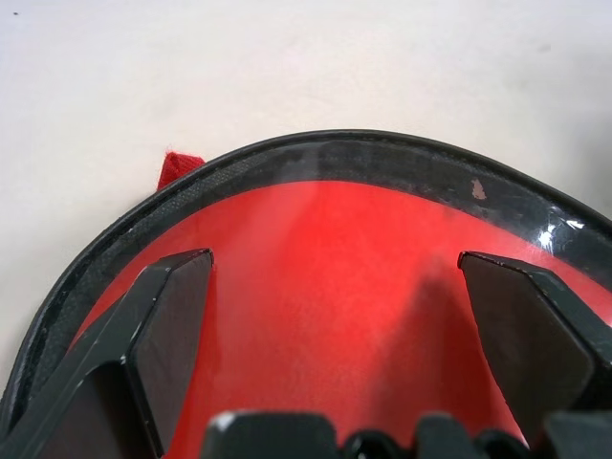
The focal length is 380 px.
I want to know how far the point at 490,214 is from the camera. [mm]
130 millimeters

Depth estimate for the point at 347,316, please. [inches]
4.0 inches

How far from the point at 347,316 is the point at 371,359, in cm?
1.3 centimeters

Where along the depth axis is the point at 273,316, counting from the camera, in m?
0.101 meters

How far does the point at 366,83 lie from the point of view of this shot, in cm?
19.8 centimeters

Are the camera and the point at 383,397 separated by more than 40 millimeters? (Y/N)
Y

